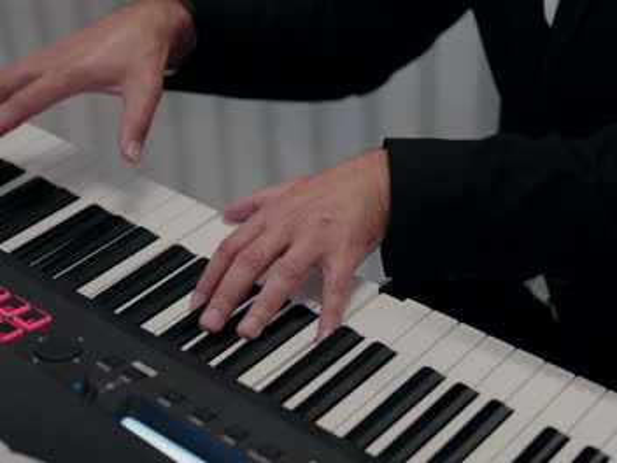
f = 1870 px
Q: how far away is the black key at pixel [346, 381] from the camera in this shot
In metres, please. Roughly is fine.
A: 1.5 metres
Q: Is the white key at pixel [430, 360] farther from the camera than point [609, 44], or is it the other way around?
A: point [609, 44]
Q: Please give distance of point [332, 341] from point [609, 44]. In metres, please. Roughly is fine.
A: 0.4 metres
